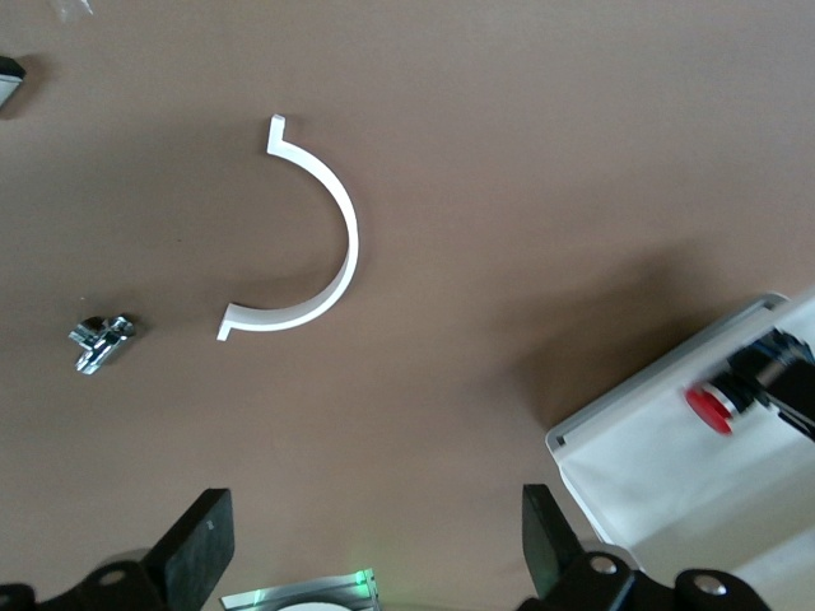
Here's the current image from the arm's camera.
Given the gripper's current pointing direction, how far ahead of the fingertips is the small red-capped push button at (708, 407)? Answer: The small red-capped push button at (708, 407): 11.0in.
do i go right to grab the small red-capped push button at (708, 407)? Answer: yes
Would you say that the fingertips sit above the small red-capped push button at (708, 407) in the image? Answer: No.
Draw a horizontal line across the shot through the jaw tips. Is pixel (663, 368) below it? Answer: No.
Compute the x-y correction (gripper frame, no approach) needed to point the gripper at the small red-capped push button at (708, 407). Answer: Move 11.1in to the right and 2.0in down.
